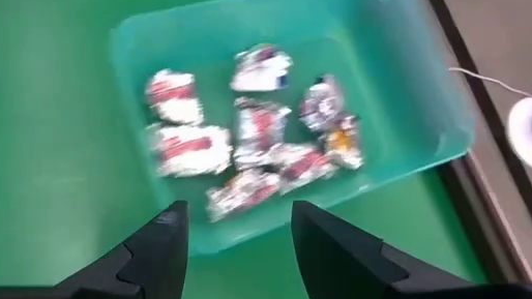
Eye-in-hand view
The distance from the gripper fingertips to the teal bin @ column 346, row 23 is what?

~20.2 centimeters

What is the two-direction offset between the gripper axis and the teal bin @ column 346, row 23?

right: 8.4 centimeters; up: 6.5 centimeters

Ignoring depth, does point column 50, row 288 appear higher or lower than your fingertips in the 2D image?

lower

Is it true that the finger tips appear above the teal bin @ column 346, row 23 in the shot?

no

